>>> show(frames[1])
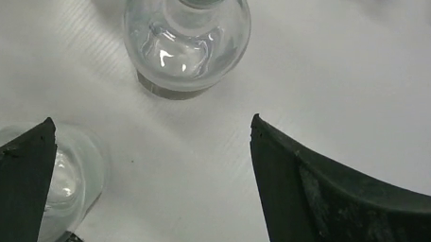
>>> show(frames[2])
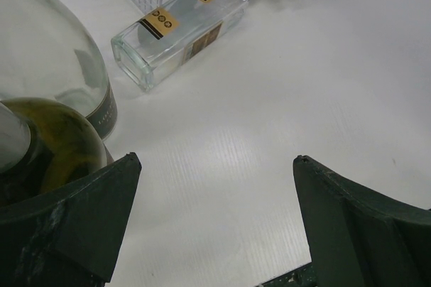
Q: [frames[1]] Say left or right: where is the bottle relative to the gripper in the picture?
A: right
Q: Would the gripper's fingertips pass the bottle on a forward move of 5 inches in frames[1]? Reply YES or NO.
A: YES
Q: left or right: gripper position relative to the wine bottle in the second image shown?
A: right
